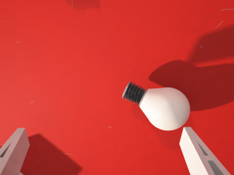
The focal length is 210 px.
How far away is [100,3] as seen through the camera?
130mm

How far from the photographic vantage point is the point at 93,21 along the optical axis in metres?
0.14

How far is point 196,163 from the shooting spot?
0.331 feet

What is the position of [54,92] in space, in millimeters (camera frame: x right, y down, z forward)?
(-49, 4, 164)

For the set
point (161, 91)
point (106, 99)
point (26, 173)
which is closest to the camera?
point (161, 91)

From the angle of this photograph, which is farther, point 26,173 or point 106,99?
point 26,173

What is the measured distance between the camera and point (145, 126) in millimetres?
147

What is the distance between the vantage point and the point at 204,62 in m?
0.12

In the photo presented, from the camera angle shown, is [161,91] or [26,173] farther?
[26,173]

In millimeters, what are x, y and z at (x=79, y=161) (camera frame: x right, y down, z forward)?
(-32, 63, 179)

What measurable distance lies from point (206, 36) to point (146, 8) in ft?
0.12

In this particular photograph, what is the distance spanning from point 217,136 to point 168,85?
4.5cm

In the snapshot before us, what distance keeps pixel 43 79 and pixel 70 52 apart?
34 mm

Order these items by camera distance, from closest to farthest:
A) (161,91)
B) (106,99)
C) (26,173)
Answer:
(161,91) → (106,99) → (26,173)

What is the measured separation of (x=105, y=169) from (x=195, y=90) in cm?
9.7

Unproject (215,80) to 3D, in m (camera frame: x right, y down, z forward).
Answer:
(0.057, -0.004, 0.123)

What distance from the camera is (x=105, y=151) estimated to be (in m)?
0.17

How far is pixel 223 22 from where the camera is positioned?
0.11 m

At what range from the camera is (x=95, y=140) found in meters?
0.17

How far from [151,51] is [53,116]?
0.315 feet

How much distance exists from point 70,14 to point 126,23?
0.125 ft

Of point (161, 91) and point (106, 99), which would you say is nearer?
point (161, 91)

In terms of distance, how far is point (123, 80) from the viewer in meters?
0.14
